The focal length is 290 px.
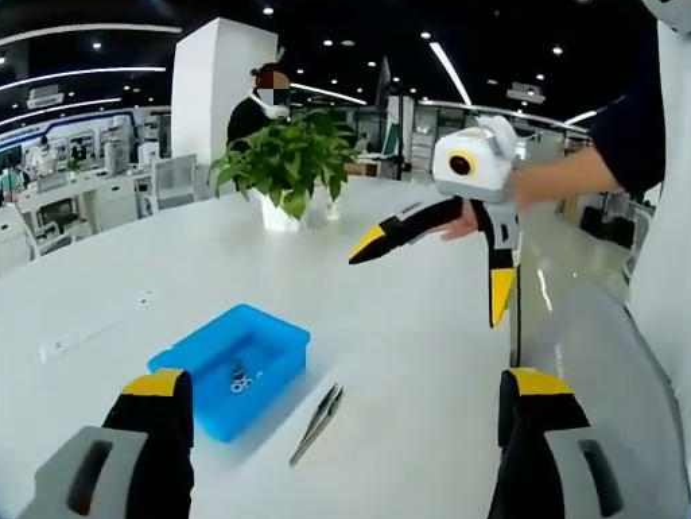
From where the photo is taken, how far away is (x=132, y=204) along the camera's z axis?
6.571 ft

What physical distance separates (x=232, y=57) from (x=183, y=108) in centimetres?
88.5

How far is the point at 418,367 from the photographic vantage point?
0.349 metres

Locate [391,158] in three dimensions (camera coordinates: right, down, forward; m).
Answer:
(0.333, -0.729, 1.951)

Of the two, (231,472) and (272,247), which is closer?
(231,472)

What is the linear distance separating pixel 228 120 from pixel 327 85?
114.63 inches

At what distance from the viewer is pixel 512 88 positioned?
4086 millimetres

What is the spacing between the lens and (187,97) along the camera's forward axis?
2.690m

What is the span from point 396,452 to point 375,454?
0.072 feet

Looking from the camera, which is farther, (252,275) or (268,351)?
(252,275)

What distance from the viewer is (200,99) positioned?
260.6 cm

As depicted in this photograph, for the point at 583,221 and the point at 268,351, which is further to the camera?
the point at 583,221

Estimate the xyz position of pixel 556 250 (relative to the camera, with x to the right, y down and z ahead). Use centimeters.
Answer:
(273.5, -8.7, 293.8)

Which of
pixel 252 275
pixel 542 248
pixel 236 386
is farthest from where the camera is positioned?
pixel 542 248

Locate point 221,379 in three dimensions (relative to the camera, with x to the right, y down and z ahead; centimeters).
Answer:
(-15.1, 14.9, 30.4)

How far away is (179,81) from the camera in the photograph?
2674 millimetres

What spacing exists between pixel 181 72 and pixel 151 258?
353.8 centimetres

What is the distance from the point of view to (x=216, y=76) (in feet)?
8.084

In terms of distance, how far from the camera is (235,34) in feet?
7.881

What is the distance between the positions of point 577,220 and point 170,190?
6.096 m

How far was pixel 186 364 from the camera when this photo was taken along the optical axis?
0.294 m

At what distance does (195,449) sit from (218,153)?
3263 millimetres

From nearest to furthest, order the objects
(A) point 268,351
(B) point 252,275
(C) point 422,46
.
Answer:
(A) point 268,351
(B) point 252,275
(C) point 422,46
